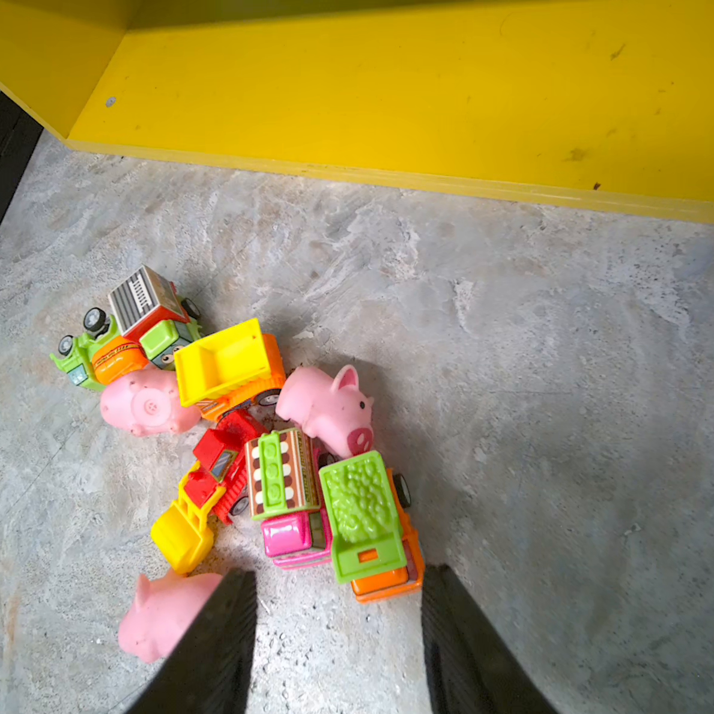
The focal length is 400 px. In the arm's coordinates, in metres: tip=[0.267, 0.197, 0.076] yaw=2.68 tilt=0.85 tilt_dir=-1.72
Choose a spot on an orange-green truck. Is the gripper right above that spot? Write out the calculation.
Orange-green truck: pixel (368, 524)
Going straight down, the gripper lands at: (375, 563)
Gap right in the picture ≈ -0.004 m
Gap up in the picture ≈ 0.012 m
Picture right, in the arm's axes = (cos(yaw), sin(yaw)) = (cos(2.68), sin(2.68)) = (-0.895, 0.445)
Picture up, in the arm's axes = (-sin(yaw), cos(yaw)) = (-0.445, -0.895)
Move = gap right × picture right + gap up × picture up = -0.004 × (-0.895, 0.445) + 0.012 × (-0.445, -0.895) = (-0.002, -0.013) m
Target = tip + move = (0.267, 0.197) + (-0.002, -0.013) = (0.265, 0.184) m
Length of the move = √((-0.002)² + (-0.013)²) = 0.013 m
Lined up (within 0.02 m)? 0.013 < 0.02, so yes
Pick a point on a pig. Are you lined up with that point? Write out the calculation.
Pig: pixel (161, 611)
Going straight down, the gripper lands at: (375, 563)
Gap right in the picture ≈ -0.087 m
Gap up in the picture ≈ -0.020 m
Picture right, in the arm's axes = (cos(yaw), sin(yaw)) = (cos(2.68), sin(2.68)) = (-0.895, 0.445)
Picture up, in the arm's axes = (-sin(yaw), cos(yaw)) = (-0.445, -0.895)
Move = gap right × picture right + gap up × picture up = -0.087 × (-0.895, 0.445) + (-0.020) × (-0.445, -0.895) = (0.087, -0.021) m
Target = tip + move = (0.267, 0.197) + (0.087, -0.021) = (0.354, 0.176) m
Length of the move = √(0.087² + (-0.021)²) = 0.089 m
Lined up (within 0.02 m)? 0.089 ≥ 0.02, so no
